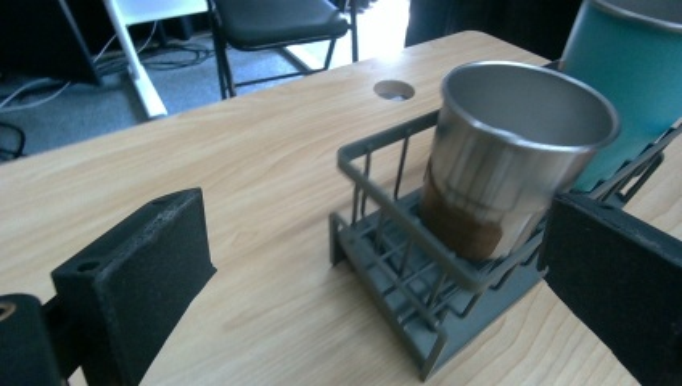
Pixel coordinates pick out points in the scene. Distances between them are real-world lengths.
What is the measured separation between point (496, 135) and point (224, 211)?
8.37 inches

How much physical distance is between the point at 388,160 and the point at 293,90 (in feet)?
0.521

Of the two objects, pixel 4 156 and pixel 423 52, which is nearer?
pixel 423 52

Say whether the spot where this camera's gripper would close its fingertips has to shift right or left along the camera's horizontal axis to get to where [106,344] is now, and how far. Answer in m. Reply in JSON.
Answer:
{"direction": "left", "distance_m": 0.050}

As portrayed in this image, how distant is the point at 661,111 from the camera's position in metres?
0.186

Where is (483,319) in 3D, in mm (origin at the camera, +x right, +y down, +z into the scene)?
(85, 75, 208)

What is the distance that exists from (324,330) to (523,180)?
0.142m

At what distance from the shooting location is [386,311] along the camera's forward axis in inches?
7.89

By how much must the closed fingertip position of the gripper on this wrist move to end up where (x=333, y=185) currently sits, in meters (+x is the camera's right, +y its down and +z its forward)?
(-0.016, -0.014, 0.190)

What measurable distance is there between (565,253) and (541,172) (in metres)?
0.070

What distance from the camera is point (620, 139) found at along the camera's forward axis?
0.674 ft

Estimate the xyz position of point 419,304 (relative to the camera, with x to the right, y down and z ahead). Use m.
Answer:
(0.040, 0.057, 0.178)

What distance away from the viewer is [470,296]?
21.1 centimetres

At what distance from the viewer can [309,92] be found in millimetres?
413

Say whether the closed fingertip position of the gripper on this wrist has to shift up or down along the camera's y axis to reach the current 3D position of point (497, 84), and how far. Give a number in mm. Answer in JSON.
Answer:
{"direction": "up", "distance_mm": 69}

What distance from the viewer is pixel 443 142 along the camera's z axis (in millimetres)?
168

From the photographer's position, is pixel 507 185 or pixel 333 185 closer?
pixel 507 185

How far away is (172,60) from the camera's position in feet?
5.754

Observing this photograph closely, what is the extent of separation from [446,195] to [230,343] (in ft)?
0.496

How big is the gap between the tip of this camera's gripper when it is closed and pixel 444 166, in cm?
7.4

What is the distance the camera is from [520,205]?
0.159m

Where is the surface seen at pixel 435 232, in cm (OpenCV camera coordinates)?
(5.3, 2.2, 19.9)

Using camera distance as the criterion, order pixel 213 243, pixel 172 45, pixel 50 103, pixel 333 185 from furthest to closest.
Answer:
pixel 172 45 > pixel 50 103 > pixel 333 185 > pixel 213 243

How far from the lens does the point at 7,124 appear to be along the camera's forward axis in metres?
1.323

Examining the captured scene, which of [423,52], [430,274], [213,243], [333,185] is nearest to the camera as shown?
[430,274]

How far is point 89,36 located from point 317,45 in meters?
1.039

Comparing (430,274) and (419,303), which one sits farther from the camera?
(430,274)
